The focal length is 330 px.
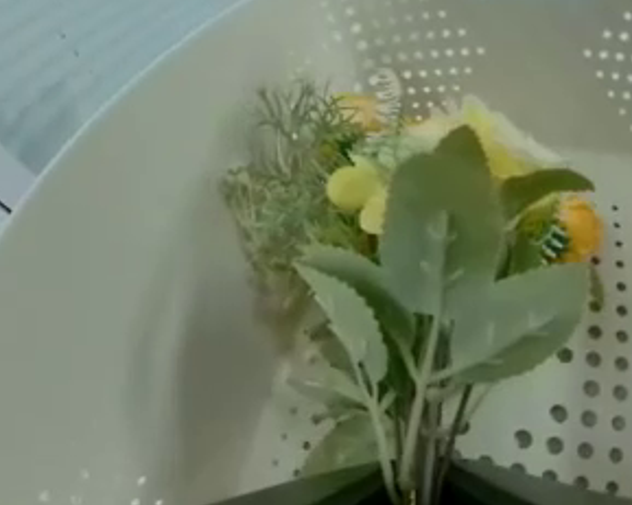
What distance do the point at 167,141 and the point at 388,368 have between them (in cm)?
10.7

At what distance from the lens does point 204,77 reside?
12.7 centimetres

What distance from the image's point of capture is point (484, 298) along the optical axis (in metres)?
0.079

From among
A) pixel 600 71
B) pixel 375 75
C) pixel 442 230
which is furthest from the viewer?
pixel 375 75

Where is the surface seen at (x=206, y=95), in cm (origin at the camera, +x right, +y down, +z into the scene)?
(-4.4, -6.1, 12.9)

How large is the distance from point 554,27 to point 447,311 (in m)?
0.177

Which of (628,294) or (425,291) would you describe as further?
(628,294)

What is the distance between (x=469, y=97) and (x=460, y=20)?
4.9 centimetres

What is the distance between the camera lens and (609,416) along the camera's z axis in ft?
0.296

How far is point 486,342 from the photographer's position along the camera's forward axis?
77 millimetres

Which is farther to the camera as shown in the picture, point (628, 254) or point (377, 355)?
point (628, 254)

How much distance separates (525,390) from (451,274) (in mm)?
83

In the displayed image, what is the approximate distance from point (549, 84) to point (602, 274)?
0.396 feet

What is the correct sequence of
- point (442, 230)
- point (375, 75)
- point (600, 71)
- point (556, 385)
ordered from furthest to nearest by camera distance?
point (375, 75) > point (600, 71) > point (556, 385) > point (442, 230)

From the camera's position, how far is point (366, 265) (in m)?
0.096

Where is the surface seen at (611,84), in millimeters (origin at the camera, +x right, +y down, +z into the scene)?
(160, -109, 136)

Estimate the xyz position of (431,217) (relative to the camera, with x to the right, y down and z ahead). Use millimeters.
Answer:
(30, -10, 85)

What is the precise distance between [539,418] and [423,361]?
0.248 ft

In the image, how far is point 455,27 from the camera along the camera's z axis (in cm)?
16.6

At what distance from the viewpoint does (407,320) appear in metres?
0.089

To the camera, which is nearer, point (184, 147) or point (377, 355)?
point (377, 355)

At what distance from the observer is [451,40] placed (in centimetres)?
17.3

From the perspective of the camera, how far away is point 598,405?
0.313 feet
